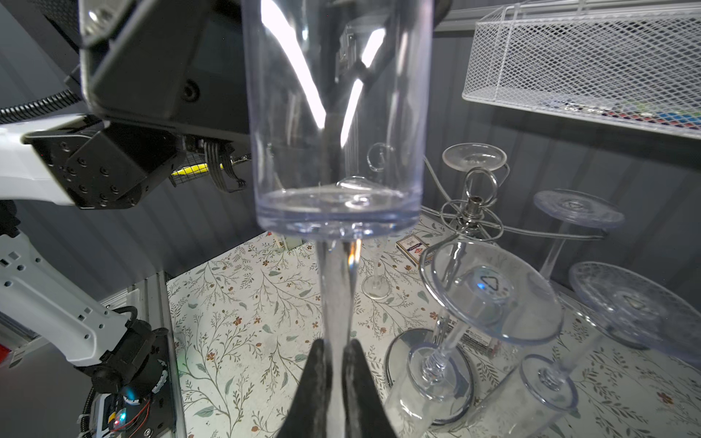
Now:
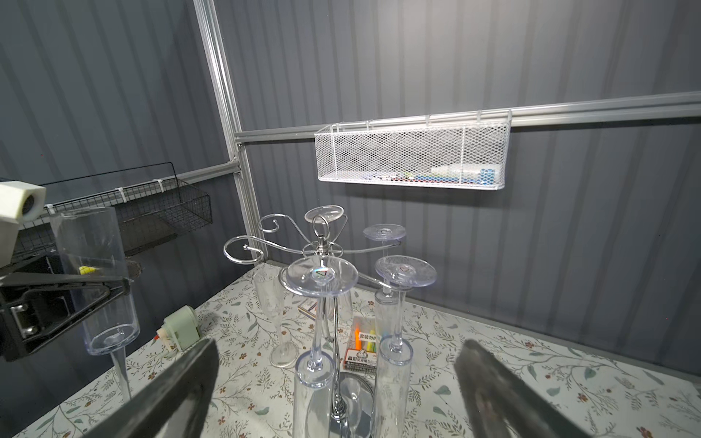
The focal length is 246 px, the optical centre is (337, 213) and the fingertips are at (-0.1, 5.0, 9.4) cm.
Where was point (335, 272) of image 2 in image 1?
[512, 288]
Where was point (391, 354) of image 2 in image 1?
[539, 385]
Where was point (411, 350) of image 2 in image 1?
[574, 395]
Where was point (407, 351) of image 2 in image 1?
[568, 394]
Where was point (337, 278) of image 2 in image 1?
[515, 299]
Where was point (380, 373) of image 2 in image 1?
[511, 394]
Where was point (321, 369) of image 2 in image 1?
[442, 378]
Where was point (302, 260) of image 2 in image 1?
[453, 243]
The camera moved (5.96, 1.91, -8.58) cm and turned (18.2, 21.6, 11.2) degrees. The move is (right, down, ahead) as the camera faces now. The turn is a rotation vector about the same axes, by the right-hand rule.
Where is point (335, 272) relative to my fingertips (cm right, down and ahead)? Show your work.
Match in image 1: (512, 288)
Lens distortion: small
Without the rotation = (512, 288) rotated by (-18.2, -21.6, -11.2) degrees = (427, 335)
Shift in x = 427 - 335 = 92 px
Pixels from centre = 427 - 337 = 90 px
Depth = (focal length * move right - pixels from centre * move ahead) / shift = (246 * 5.96 - 90 * (-8.58)) / 92 = (1466.16 - (-772.2)) / 92 = 2238.36 / 92 = 24.3 cm
Right of the camera: about -0.3 cm
Down from the camera: about 5.5 cm
From the fingertips = (right, down, depth) - fingertips = (-0.3, 5.5, 24.3) - (-0.1, 5.0, 9.4) = (-0.2, 0.5, 14.9) cm
Between the fingers? no
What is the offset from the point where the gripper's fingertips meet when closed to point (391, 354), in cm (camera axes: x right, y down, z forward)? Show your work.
Match in image 1: (539, 385)
Lens distortion: small
Without the rotation = (539, 385) rotated by (-18.2, -21.6, -11.2) degrees = (480, 428)
Shift in x = 480 - 391 = 89 px
Pixels from centre = 480 - 337 = 143 px
Depth = (focal length * move right - pixels from centre * move ahead) / shift = (246 * 5.96 - 143 * (-8.58)) / 89 = (1466.16 - (-1226.94)) / 89 = 2693.1 / 89 = 30.3 cm
Right of the camera: about 6.6 cm
Down from the camera: about 16.3 cm
From the fingertips = (right, down, depth) - fingertips = (6.6, 16.3, 30.3) - (-0.1, 5.0, 9.4) = (6.7, 11.3, 20.9) cm
Between the fingers? no
